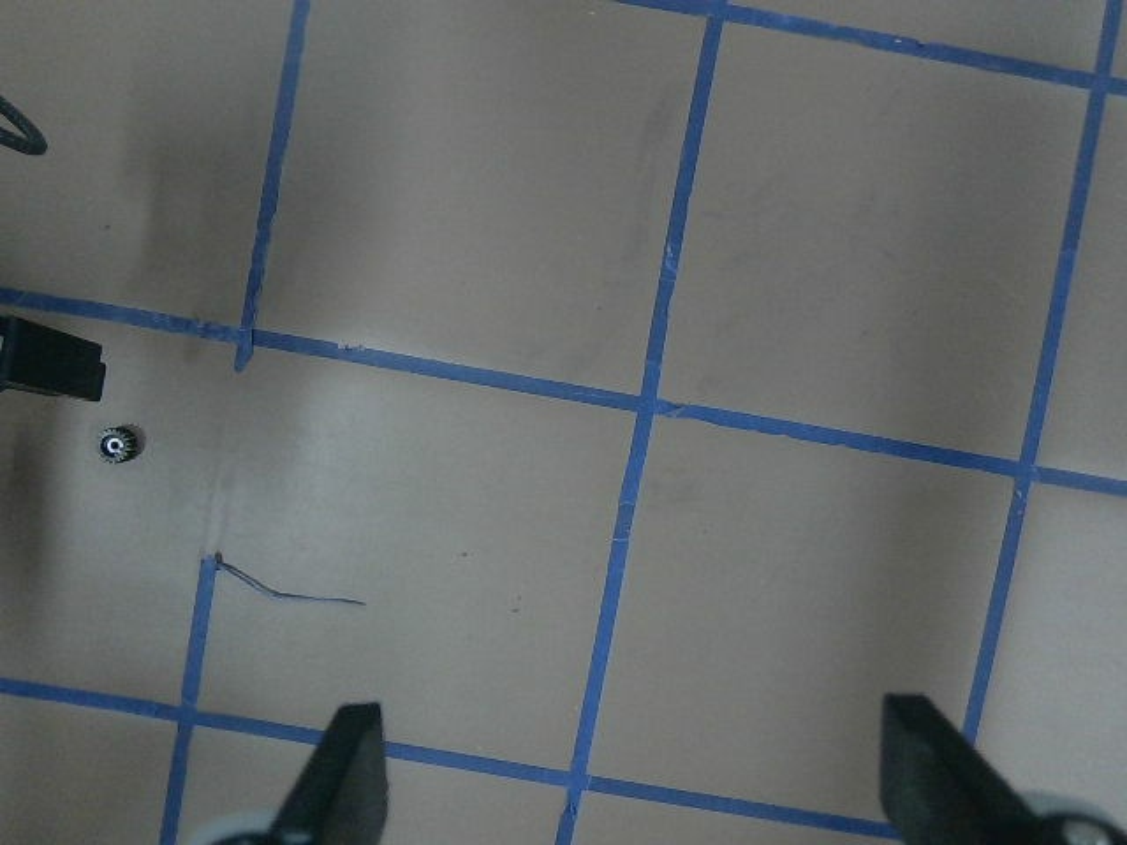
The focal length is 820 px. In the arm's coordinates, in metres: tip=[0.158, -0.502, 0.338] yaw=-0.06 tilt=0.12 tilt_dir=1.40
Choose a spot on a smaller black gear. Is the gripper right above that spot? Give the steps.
Smaller black gear: at (118, 444)
Going straight down, the gripper lands at: (582, 520)
Error right in the picture ≈ -0.278 m
Error up in the picture ≈ 0.053 m
Picture right, in the arm's axes = (cos(yaw), sin(yaw)) = (cos(-0.06), sin(-0.06)) = (0.998, -0.060)
Picture up, in the arm's axes = (-sin(yaw), cos(yaw)) = (0.060, 0.998)
Move = error right · picture right + error up · picture up = -0.278 · (0.998, -0.060) + 0.053 · (0.060, 0.998) = (-0.274, 0.070) m
New position = tip + move = (0.158, -0.502) + (-0.274, 0.070) = (-0.116, -0.432) m
Length of the move = √((-0.274)² + 0.070²) = 0.283 m
Lined up (within 0.02 m)? 0.283 ≥ 0.02, so no
